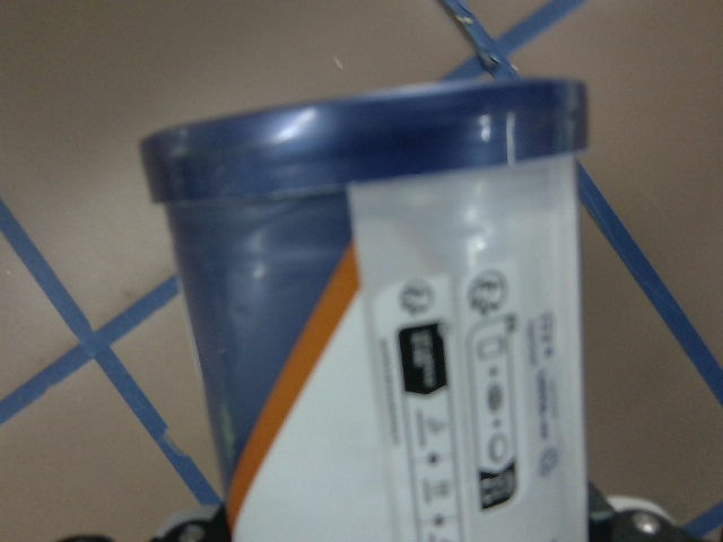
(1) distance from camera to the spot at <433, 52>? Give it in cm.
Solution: 24.8cm
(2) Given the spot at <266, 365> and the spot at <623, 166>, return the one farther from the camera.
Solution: the spot at <623, 166>
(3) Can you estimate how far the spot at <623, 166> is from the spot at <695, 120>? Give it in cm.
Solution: 4.0cm
